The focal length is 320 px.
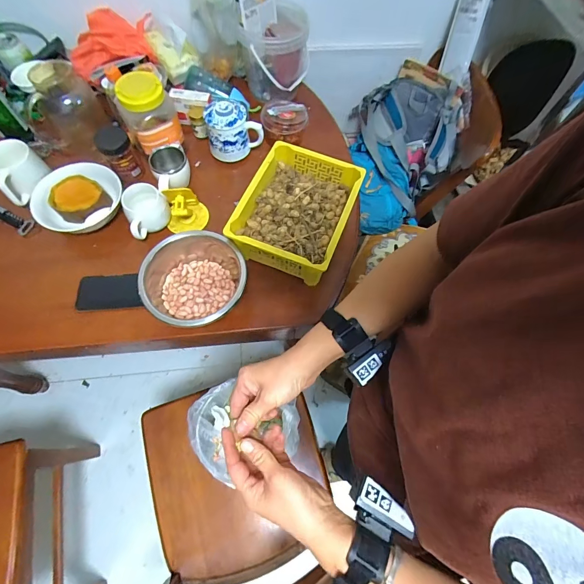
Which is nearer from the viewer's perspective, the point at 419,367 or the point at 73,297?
the point at 419,367

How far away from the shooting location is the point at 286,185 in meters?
0.733

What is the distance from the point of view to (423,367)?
0.971 ft

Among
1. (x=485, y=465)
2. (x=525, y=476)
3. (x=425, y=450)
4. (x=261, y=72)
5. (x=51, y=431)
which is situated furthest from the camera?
(x=51, y=431)

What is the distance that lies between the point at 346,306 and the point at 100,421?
1.252 m

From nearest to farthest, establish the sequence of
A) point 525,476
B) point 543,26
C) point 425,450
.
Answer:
point 525,476
point 425,450
point 543,26

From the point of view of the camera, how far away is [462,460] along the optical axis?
23.9 cm

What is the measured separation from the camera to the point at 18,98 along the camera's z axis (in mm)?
818

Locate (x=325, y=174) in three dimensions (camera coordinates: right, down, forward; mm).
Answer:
(78, -274, 745)

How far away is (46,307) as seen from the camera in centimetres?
63.3

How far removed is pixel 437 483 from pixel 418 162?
1.026m

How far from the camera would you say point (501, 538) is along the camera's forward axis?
7.90 inches

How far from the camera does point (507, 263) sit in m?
0.238

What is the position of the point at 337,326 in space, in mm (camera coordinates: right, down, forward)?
(56, 43, 398)

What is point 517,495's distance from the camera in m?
0.198

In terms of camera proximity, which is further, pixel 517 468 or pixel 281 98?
pixel 281 98

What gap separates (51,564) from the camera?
89.1cm

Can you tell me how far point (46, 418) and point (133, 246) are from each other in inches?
37.60

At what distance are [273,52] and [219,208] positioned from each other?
393 millimetres

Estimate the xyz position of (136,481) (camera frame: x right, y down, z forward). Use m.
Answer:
(-0.579, 0.705, 1.210)

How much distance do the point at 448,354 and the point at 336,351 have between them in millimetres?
150

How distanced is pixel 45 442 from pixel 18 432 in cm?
9.6
